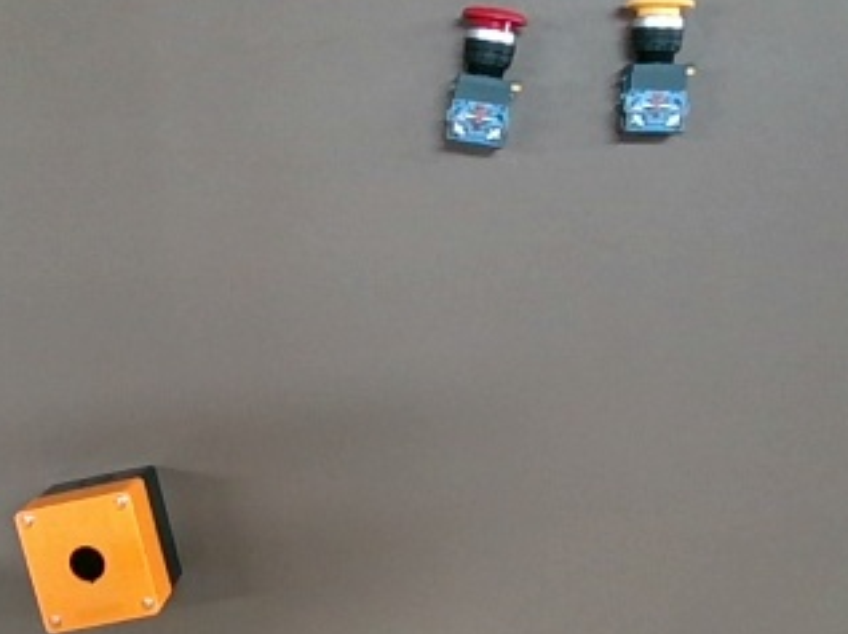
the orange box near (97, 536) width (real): 84 mm
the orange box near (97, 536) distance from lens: 609 mm
